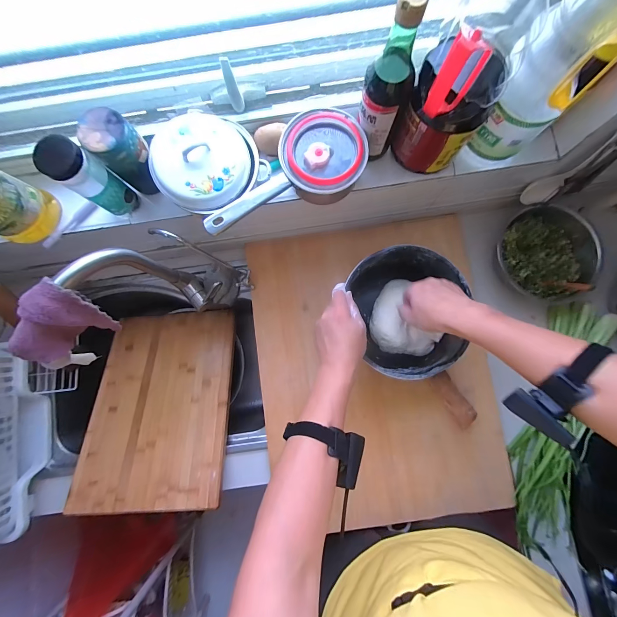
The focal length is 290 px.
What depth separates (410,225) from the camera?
688 mm

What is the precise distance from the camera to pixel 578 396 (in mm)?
303

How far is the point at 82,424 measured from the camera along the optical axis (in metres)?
0.712

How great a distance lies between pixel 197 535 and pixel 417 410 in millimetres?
1192

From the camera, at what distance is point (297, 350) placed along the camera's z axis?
0.664 meters

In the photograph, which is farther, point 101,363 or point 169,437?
point 101,363

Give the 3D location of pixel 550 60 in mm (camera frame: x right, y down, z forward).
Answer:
(293, -300, 354)

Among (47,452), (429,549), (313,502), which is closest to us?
(313,502)

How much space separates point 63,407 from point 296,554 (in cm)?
71.7

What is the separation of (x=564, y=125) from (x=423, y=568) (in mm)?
758

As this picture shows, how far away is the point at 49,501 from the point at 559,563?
1.119m

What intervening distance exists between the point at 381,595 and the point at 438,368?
1.100ft

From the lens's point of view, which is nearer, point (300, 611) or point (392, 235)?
point (300, 611)

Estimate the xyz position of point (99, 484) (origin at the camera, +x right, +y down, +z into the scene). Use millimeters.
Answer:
(-448, 377, 629)

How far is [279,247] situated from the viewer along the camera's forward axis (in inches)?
26.68

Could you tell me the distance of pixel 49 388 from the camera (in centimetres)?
69.1

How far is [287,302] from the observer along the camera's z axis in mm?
674

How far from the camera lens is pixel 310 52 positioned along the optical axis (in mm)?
413

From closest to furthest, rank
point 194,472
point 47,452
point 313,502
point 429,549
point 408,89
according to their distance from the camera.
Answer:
point 313,502 < point 408,89 < point 429,549 < point 194,472 < point 47,452

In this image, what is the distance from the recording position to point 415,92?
41.5cm

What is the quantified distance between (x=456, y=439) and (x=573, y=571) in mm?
325

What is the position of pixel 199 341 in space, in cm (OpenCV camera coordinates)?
(-28.8, 8.6, 77.0)

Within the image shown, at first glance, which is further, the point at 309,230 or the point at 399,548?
the point at 309,230
